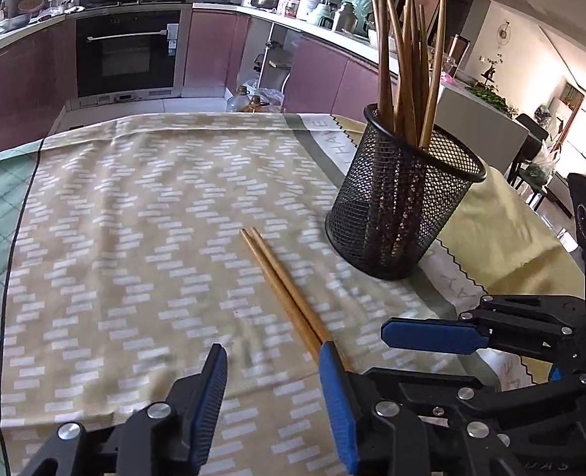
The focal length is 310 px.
Can you see the oven? Answer yes or no. Answer: yes
